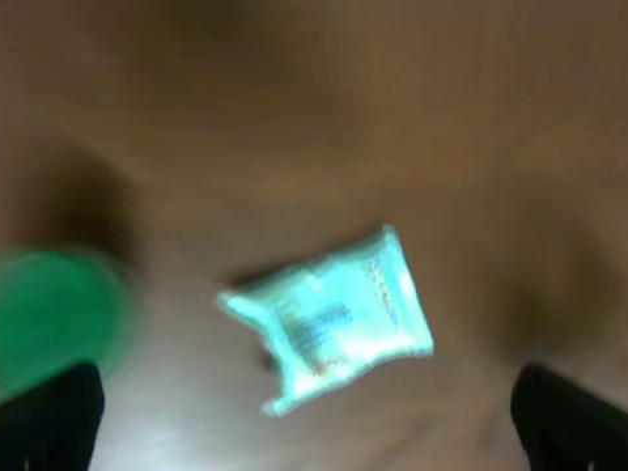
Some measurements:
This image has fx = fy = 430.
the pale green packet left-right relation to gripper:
Right.
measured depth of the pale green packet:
29.4 centimeters.
